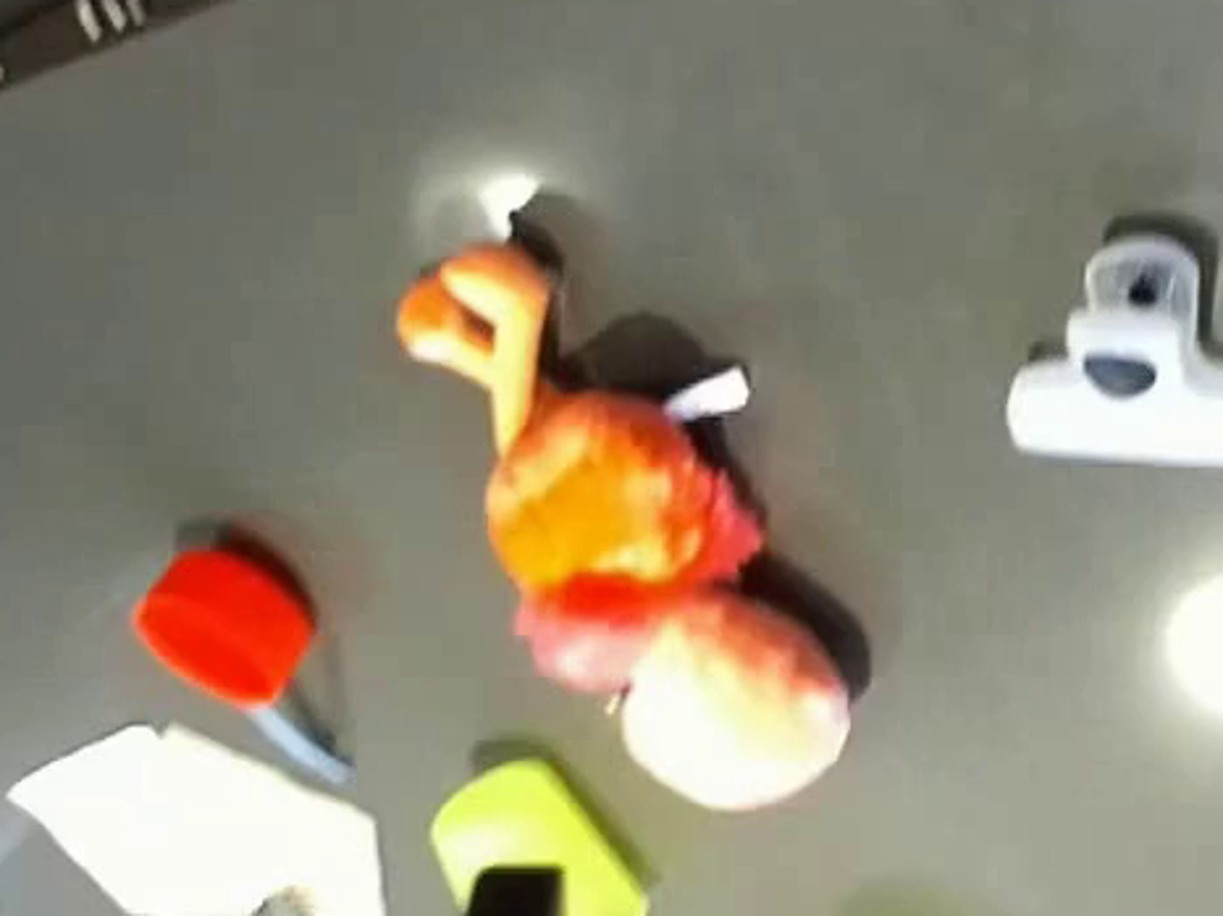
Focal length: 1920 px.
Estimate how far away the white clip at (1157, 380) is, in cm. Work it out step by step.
Physical size ≈ 6.8 cm
Edges: (1153, 464), (1166, 238)
Size in pixels = sqrt((1166 - 1153)^2 + (464 - 238)^2) = 226 px
Distance from the camera = focal length * physical size / size in pixels = 1920 * 6.8 / 226 = 57.8 cm
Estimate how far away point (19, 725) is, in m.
1.082
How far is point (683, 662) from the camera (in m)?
0.691
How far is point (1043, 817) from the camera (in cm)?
73.2
